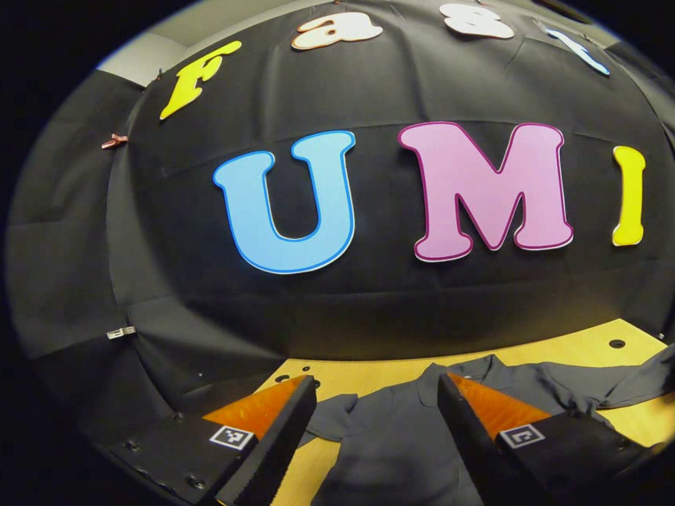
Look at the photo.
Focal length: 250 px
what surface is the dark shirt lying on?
a light wooden table
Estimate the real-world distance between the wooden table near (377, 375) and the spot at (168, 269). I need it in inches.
27.6 inches
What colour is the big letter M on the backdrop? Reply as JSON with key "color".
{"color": "pink"}
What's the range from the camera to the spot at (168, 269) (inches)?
25.5 inches
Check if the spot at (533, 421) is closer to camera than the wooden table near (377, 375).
Yes
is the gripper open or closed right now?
open
